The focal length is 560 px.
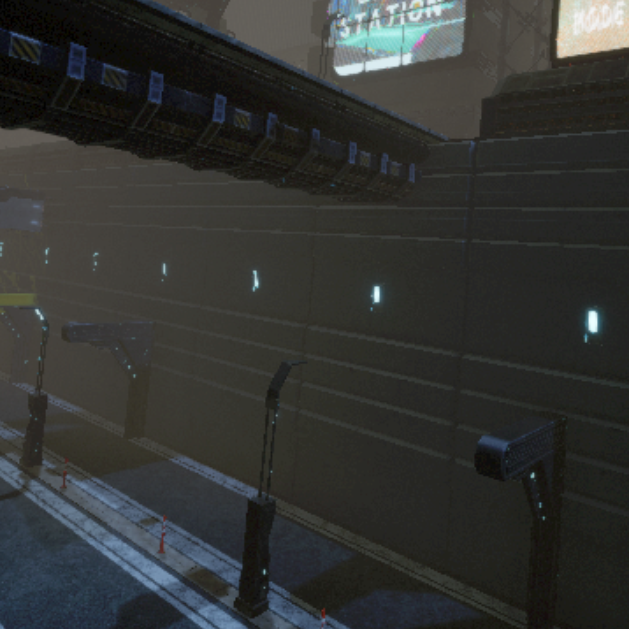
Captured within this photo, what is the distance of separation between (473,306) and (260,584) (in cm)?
846

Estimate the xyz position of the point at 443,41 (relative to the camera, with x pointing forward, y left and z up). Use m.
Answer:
(27.06, -6.71, 14.27)

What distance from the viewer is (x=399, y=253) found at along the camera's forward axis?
55.0 feet

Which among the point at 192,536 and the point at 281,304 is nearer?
the point at 192,536

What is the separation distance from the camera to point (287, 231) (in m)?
20.4

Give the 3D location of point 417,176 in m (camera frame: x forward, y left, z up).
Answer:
(15.96, -3.05, 4.10)

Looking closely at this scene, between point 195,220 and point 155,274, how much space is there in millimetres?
3821

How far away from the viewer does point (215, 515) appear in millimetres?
19114

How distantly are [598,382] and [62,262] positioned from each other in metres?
28.5

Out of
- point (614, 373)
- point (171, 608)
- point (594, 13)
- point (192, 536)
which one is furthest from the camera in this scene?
point (594, 13)

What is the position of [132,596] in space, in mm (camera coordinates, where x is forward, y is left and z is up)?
(14866, 4091, -6406)

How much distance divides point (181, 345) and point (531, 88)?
1687 centimetres

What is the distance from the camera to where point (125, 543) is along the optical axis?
17.3 metres

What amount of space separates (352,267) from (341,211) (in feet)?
6.22

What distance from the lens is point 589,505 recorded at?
43.2ft

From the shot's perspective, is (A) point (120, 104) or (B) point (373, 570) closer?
(A) point (120, 104)

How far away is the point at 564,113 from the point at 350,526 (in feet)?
45.6

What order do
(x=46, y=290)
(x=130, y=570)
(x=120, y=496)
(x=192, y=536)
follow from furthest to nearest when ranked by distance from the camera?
1. (x=46, y=290)
2. (x=120, y=496)
3. (x=192, y=536)
4. (x=130, y=570)

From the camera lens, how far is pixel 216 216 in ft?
75.1

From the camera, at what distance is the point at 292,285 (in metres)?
20.2

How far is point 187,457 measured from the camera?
24.1 metres

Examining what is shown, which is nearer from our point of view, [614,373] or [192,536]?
[614,373]

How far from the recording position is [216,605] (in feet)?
48.0
